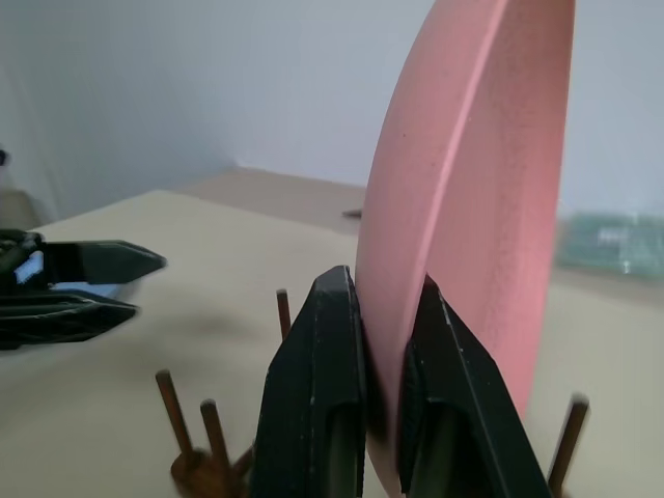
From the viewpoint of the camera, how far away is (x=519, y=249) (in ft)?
0.646

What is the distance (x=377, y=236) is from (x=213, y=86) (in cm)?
89.8

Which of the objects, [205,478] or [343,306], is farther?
[205,478]

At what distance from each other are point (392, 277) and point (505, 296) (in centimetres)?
15.3

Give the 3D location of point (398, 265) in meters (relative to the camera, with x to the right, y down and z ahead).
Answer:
(0.011, 0.002, 0.063)

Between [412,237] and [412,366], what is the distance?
1.9 cm

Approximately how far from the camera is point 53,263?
9.90 inches

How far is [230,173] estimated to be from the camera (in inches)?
35.94

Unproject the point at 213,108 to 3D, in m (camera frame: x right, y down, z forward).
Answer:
(-0.245, -0.306, 0.883)

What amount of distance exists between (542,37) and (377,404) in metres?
0.151

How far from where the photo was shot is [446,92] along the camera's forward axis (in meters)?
0.064

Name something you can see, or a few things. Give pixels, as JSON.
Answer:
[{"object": "matte pink plate", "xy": [468, 209]}]

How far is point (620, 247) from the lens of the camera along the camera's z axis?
0.460m

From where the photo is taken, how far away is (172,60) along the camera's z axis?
0.883 meters

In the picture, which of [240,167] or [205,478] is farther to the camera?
[240,167]

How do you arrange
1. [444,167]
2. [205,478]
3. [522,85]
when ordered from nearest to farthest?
[444,167] → [522,85] → [205,478]

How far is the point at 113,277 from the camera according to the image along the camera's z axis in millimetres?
268

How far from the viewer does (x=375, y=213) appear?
0.230 ft
